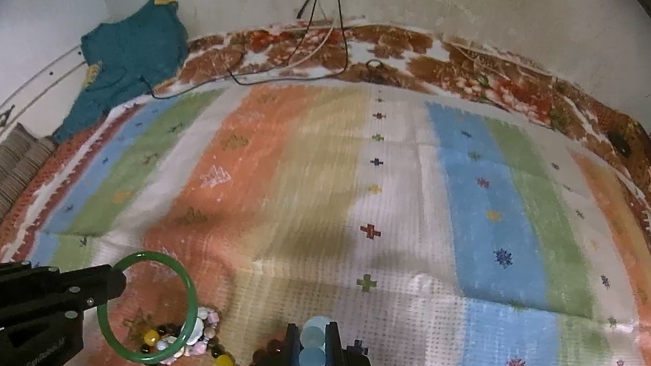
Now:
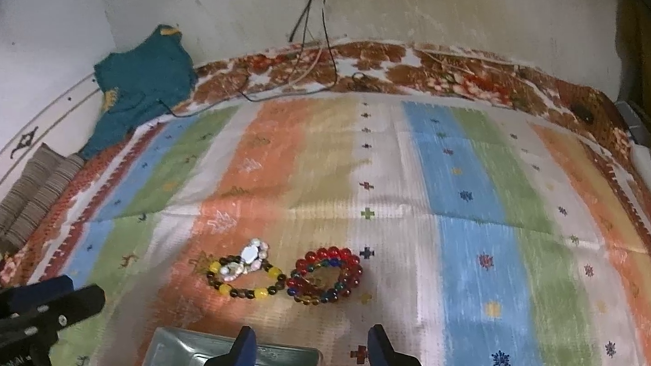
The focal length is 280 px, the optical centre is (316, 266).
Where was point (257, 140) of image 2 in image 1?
[233, 140]
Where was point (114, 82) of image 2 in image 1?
[98, 55]
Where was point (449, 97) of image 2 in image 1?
[481, 103]
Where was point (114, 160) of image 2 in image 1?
[81, 149]
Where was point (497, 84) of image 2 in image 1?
[535, 96]
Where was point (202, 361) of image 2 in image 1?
out of view
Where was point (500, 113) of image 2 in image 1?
[538, 132]
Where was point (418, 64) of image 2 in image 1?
[446, 58]
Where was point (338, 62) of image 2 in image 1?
[351, 46]
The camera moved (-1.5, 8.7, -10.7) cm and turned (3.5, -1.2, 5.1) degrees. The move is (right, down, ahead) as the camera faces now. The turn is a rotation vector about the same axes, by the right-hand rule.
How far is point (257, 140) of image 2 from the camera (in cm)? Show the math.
Match in image 1: (233, 140)
Lens distortion: too large to triangulate
Estimated depth ≈ 47.0 cm
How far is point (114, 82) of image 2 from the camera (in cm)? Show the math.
Match in image 1: (98, 55)
Lens distortion: too large to triangulate
Estimated depth ≈ 66.5 cm
